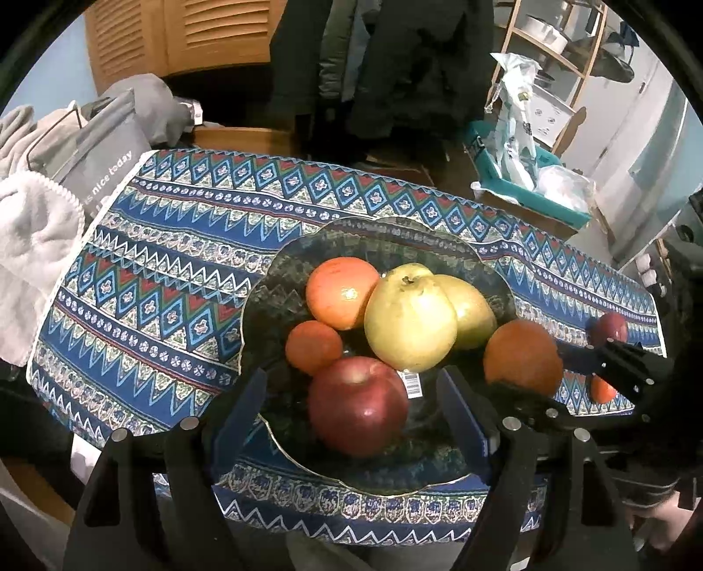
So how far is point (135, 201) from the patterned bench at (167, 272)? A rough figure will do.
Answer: About 15 centimeters, straight-line.
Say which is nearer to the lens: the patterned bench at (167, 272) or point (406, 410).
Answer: Point (406, 410), I think.
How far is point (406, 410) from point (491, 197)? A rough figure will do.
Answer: It comes to 50 centimeters.
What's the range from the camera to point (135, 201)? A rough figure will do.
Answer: Approximately 27 centimeters.
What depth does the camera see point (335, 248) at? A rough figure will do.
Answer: About 27 centimeters from the camera.
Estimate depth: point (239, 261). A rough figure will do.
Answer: The depth is 27 centimeters.
